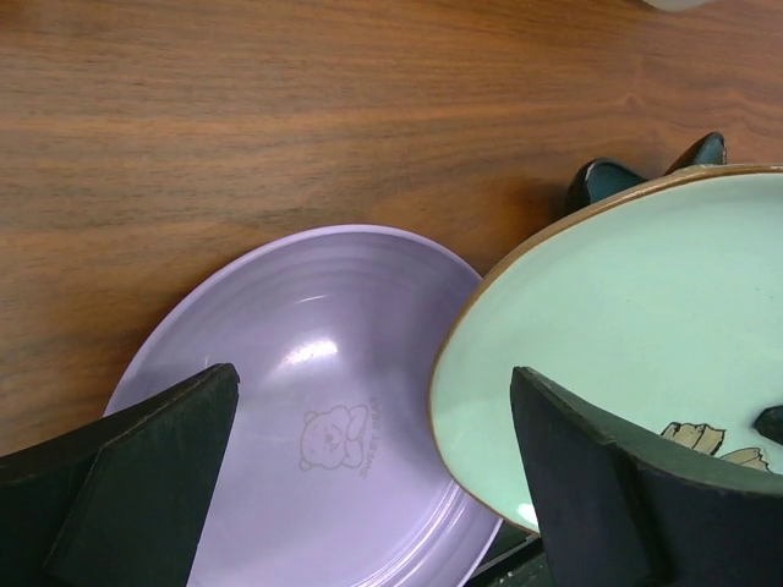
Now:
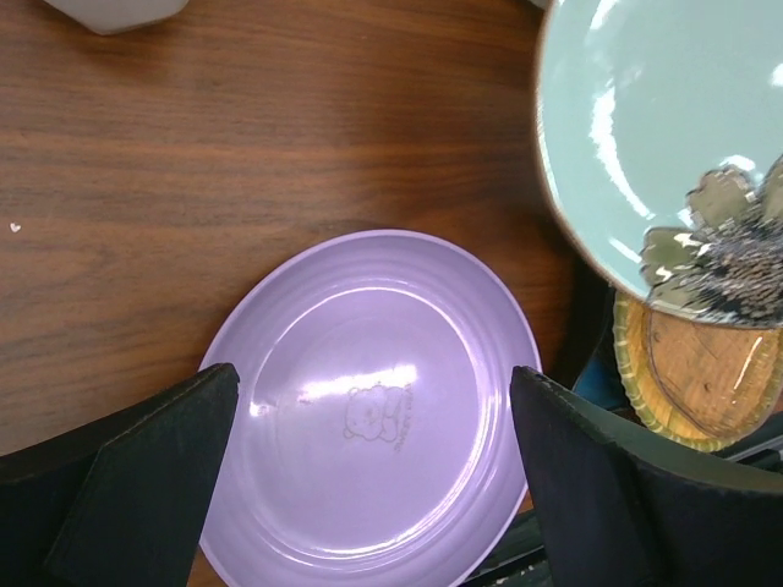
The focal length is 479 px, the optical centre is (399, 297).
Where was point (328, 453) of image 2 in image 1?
[282, 489]
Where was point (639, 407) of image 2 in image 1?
hidden
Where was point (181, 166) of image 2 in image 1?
[61, 148]
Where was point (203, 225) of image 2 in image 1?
[100, 226]
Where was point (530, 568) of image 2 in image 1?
[508, 572]
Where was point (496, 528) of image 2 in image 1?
[475, 549]
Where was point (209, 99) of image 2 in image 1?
[94, 52]
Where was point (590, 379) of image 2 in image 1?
hidden
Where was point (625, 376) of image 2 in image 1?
hidden
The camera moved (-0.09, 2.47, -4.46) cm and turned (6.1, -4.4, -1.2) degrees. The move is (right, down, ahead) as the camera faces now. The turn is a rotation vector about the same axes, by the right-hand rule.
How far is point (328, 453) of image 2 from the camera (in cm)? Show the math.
In image 1: (282, 489)
Lens distortion: small
With the camera's turn undone = (282, 489) rotated by (-6.1, 4.4, 1.2) degrees = (311, 545)
Disparity in y = 545 - 453 = 92 px
Pixels from centre = 545 - 297 = 248 px
Depth = (focal length × move down - pixels from centre × move ahead) / disparity = (479 × 2.47 - 248 × (-4.46)) / 92 = (1183.13 - (-1106.08)) / 92 = 2289.21 / 92 = 24.9 cm
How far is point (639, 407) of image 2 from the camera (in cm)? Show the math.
In image 1: hidden, so can't triangulate
Depth by eye ≈ 29.4 cm
